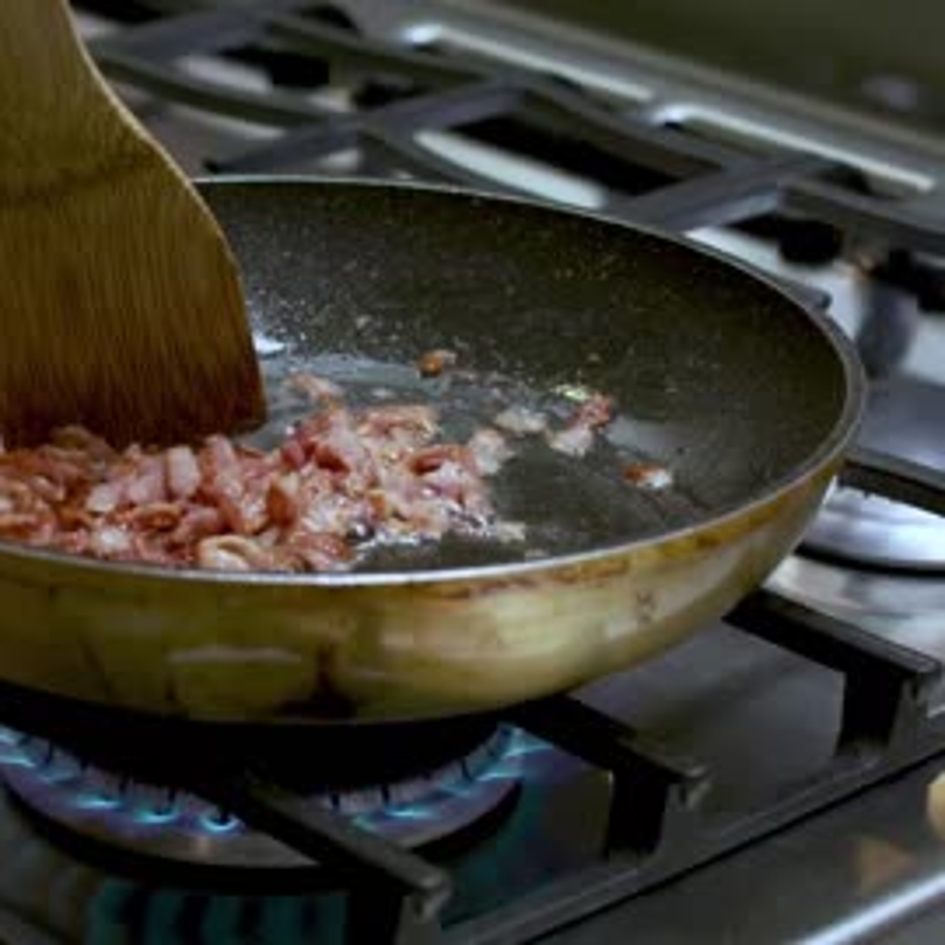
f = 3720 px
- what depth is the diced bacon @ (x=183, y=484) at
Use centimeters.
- 82.5 centimeters
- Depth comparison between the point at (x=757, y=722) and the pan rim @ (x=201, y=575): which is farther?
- The point at (x=757, y=722)
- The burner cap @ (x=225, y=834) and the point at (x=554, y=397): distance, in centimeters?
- 20.0 centimeters
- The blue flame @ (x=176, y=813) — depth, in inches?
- 30.1 inches
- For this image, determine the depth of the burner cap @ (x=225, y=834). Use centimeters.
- 76.0 centimeters
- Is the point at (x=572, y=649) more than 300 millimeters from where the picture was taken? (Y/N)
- Y
